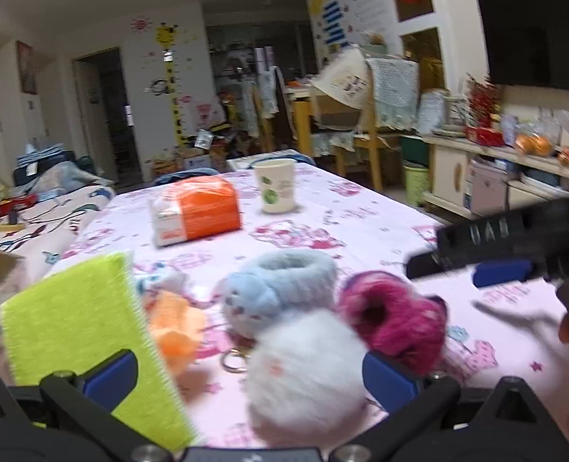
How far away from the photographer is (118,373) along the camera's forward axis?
0.105 m

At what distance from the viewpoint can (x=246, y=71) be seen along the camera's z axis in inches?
152.65

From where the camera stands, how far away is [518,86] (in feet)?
3.803

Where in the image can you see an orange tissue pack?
(198,215)

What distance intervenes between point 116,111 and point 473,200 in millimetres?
3812

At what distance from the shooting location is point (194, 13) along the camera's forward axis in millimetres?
3083

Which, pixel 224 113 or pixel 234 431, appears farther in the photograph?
pixel 224 113

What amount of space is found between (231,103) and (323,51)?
1.192m

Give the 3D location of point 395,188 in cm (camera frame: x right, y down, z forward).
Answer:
(66.4, -26.3, 200.8)

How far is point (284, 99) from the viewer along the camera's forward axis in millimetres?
1919

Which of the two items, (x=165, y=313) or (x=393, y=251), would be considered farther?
(x=393, y=251)

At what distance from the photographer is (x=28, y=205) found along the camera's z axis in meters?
1.262

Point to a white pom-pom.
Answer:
[305,364]

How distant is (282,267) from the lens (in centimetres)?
25.0

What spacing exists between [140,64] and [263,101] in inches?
75.45

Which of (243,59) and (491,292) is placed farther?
(243,59)

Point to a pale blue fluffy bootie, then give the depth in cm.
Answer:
[281, 289], 21.8 cm

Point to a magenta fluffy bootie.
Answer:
[393, 317]

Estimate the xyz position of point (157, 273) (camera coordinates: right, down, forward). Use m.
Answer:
(-0.097, 0.032, 0.253)

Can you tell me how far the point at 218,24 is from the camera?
11.541 ft

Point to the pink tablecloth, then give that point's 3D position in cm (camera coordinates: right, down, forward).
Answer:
(347,215), at (8.4, -2.2, 46.6)

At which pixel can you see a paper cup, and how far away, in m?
(276, 188), 0.492 m

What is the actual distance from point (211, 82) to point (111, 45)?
1.164m
